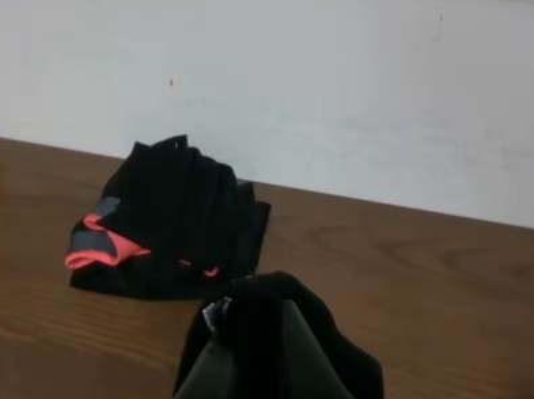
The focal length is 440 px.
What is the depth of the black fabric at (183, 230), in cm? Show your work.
Actual size ≈ 20.7 cm
Opposite edges: (114, 206), (257, 257)
Size in the image = sqrt((257 - 114)^2 + (257 - 206)^2) = 152 px
Depth = focal length * actual size / size in the image = 440 * 20.7 / 152 = 59.9 cm
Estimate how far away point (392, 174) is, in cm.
71.6
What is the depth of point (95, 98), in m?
0.724
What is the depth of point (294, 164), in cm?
73.7
